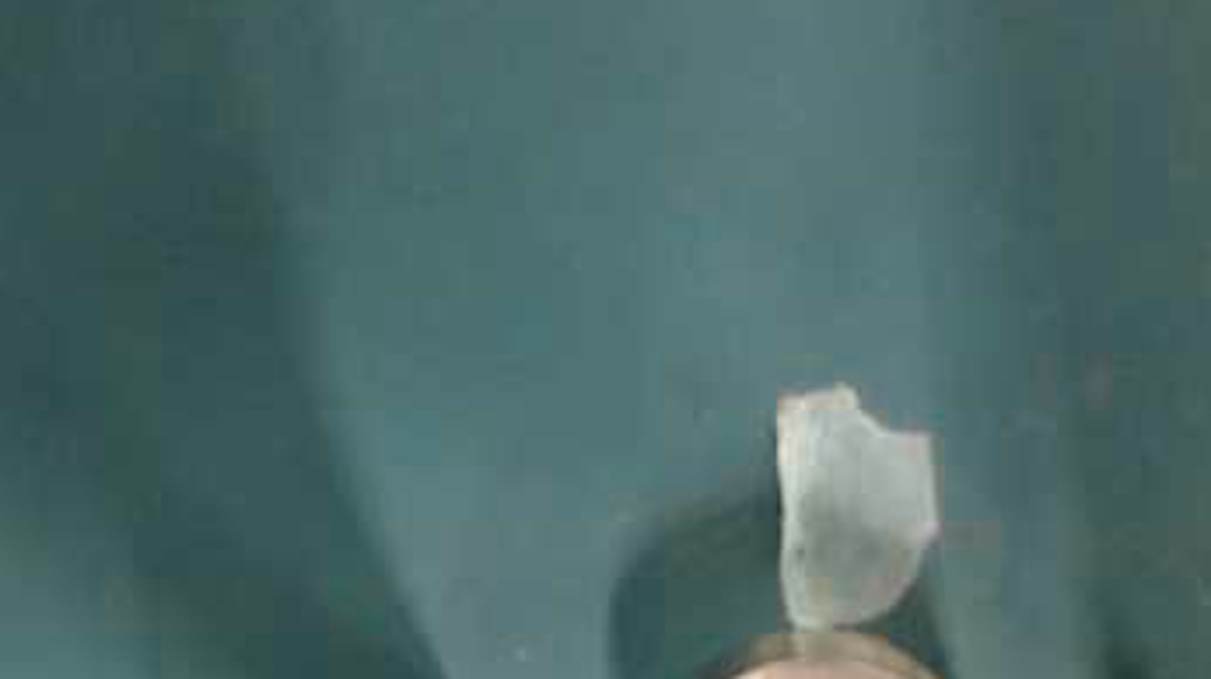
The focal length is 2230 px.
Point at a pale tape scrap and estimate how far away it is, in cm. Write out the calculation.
Position in the image: (852, 509)
Endpoints: (859, 397), (859, 624)
Span in the image = 624 - 397 = 227 px
True span: about 1.5 cm
Distance from the camera = focal length * true span / span in the image = 2230 * 1.5 / 227 = 14.7 cm
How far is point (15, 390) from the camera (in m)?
0.145
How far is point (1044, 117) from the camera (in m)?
0.141
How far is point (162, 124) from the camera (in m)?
0.141
